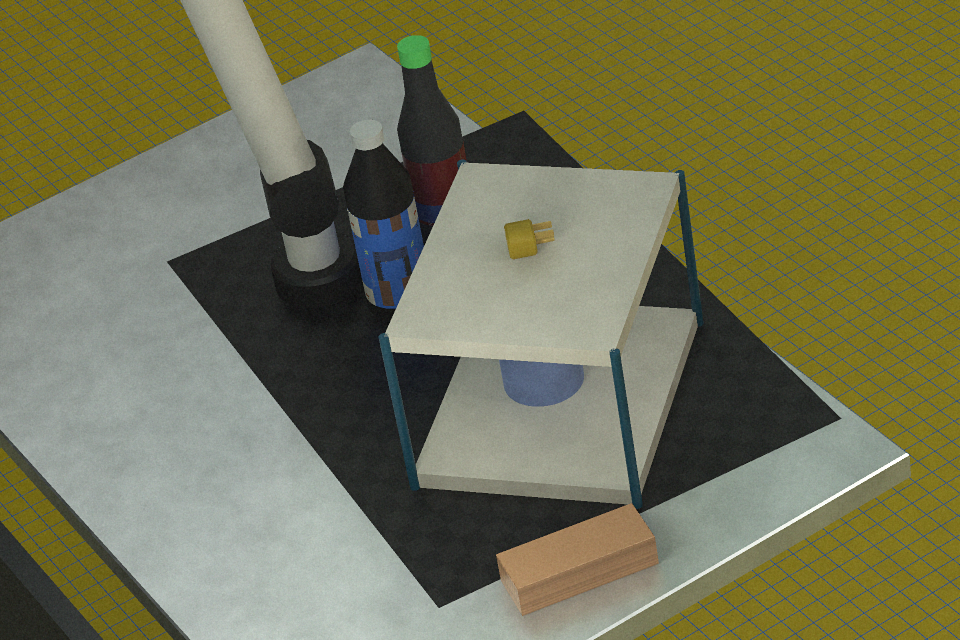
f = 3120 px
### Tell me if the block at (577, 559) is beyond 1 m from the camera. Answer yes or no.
Yes.

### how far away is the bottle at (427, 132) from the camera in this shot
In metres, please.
Depth: 2.93 m.

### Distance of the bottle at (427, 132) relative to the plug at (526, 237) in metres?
Best guess: 0.27 m.

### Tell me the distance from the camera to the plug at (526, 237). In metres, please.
It's 2.70 m away.

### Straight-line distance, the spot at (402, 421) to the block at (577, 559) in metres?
They're about 0.21 m apart.

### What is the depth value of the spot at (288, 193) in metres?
Depth: 2.91 m.

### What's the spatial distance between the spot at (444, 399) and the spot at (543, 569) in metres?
Roughly 0.27 m.

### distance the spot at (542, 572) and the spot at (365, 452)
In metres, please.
I'd say 0.27 m.

